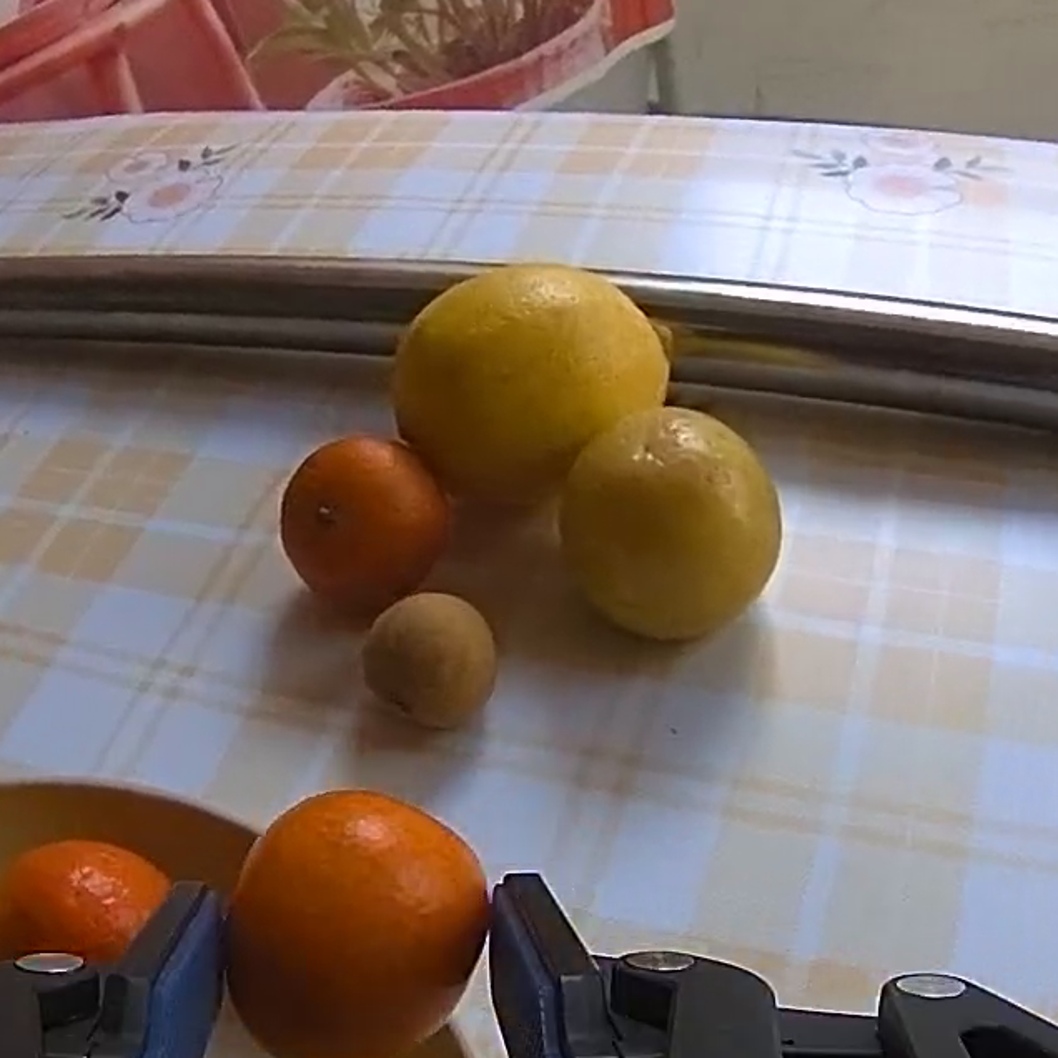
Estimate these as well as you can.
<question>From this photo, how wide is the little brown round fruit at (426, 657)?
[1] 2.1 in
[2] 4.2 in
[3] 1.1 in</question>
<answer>[3]</answer>
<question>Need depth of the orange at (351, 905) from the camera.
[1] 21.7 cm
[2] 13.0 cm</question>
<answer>[2]</answer>
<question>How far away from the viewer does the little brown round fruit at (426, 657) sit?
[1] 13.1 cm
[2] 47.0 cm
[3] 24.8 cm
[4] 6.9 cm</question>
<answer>[3]</answer>
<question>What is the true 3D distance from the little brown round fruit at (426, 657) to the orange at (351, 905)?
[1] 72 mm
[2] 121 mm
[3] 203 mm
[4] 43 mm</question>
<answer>[2]</answer>
